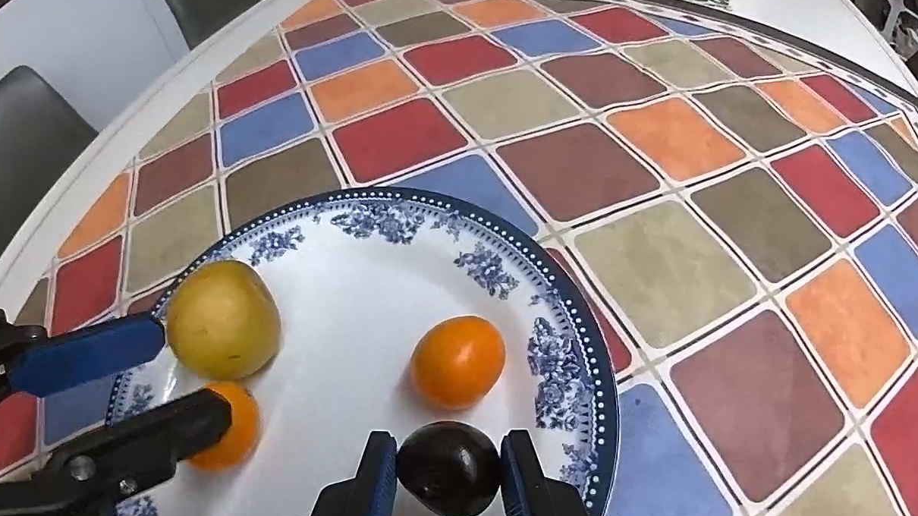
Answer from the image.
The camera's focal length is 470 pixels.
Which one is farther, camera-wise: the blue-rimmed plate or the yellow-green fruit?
blue-rimmed plate
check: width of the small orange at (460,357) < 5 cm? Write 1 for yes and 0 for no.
1
